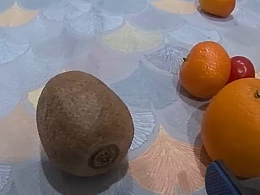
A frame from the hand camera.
Could a parallel gripper set to 3 centimeters close around the brown kiwi located at 85,124? Yes or no?

no

